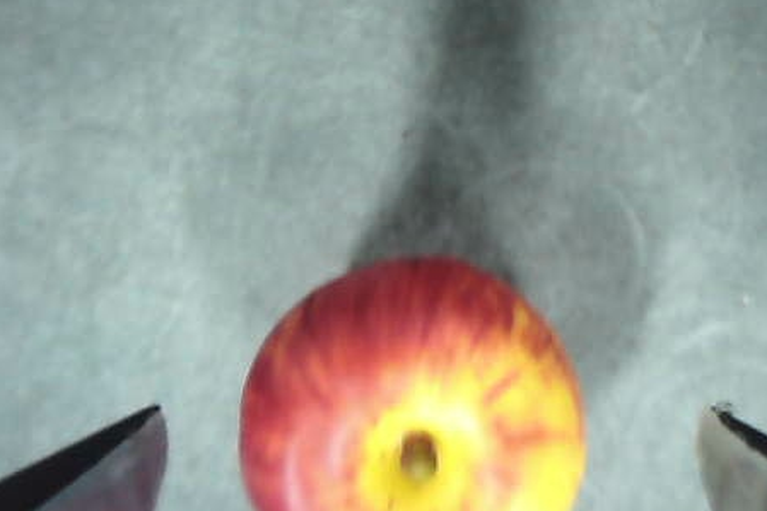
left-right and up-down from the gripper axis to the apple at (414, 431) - Left by 0.005 m, down by 0.010 m.
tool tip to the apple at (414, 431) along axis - 0.014 m.
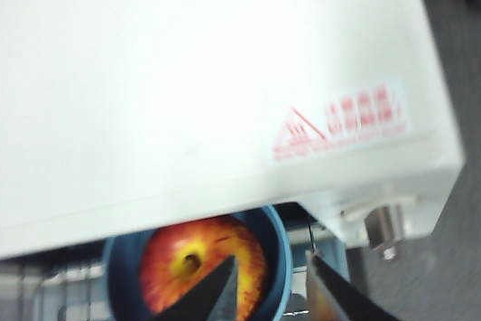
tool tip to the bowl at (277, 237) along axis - 0.098 m.
